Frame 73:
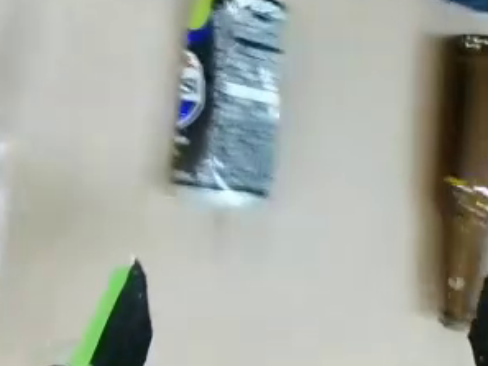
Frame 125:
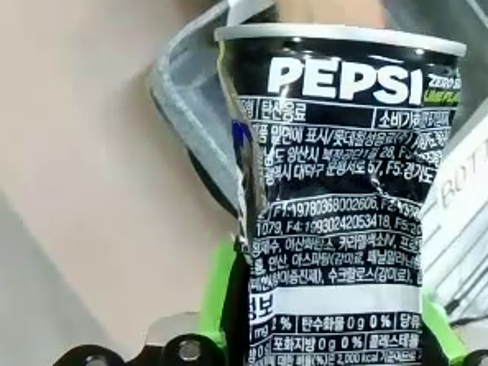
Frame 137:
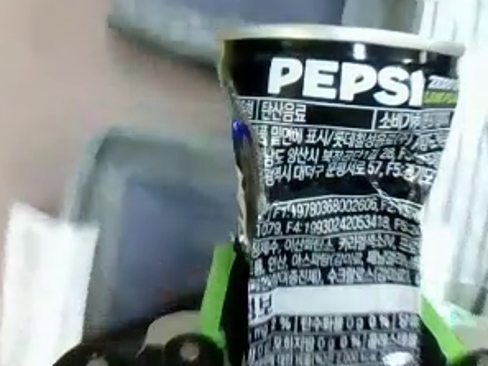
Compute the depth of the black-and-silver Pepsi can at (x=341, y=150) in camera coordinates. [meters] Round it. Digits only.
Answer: 0.11
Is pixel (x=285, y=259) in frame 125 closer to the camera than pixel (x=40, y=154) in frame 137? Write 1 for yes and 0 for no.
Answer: 1
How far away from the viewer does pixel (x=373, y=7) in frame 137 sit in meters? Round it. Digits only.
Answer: 0.48
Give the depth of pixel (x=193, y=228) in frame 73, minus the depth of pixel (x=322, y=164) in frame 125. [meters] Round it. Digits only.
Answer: 0.17
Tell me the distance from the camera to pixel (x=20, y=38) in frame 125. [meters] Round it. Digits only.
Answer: 0.44
